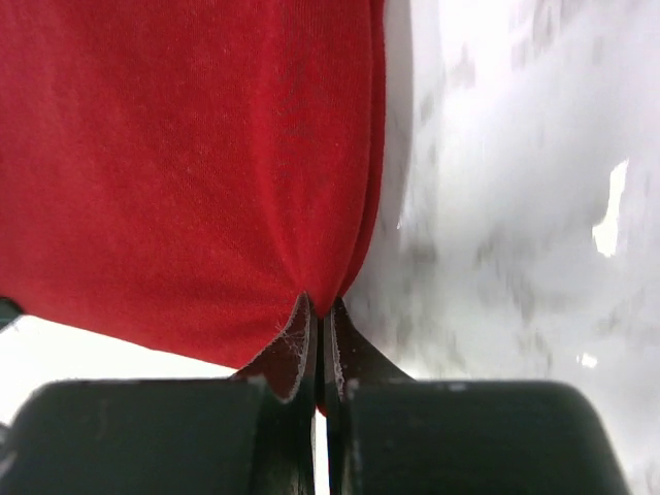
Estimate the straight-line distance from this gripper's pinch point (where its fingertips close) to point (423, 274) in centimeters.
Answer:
3.9

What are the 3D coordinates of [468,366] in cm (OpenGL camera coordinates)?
(4.8, -4.0, -13.7)

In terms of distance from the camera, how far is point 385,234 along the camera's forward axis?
0.135 m

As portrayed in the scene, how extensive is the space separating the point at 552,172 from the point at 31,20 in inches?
7.88

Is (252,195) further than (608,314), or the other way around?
(252,195)

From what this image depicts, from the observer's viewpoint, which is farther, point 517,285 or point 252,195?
point 252,195

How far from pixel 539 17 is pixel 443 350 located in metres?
0.101

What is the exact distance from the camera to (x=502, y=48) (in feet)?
0.331

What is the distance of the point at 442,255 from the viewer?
127 mm

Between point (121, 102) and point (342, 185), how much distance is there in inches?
3.89

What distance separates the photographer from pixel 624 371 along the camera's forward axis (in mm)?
113

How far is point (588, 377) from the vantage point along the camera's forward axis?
11.9 cm

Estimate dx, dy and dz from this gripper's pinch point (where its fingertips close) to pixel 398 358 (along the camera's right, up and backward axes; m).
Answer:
(0.028, -0.020, 0.000)

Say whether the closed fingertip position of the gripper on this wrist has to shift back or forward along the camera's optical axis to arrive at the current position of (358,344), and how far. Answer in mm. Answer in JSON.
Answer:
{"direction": "back", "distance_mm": 53}

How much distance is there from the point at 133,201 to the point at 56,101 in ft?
0.178

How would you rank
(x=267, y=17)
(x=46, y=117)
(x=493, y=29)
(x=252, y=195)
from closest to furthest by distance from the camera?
(x=493, y=29) < (x=267, y=17) < (x=252, y=195) < (x=46, y=117)

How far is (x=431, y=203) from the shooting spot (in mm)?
123

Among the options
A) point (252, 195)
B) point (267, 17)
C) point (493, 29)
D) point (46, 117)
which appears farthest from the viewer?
point (46, 117)

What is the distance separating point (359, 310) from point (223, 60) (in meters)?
0.100

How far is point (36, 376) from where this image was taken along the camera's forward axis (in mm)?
332

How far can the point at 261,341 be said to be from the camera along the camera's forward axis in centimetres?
16.3

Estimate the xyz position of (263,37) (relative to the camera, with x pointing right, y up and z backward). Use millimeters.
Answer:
(-20, 66, -125)

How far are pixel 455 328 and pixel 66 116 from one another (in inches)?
7.02

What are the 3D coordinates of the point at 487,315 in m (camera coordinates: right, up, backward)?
(0.050, -0.021, -0.127)

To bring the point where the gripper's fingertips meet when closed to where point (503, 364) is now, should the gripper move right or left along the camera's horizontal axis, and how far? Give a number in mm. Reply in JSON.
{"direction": "right", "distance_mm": 59}

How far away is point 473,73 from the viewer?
106 mm

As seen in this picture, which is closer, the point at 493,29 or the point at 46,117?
the point at 493,29
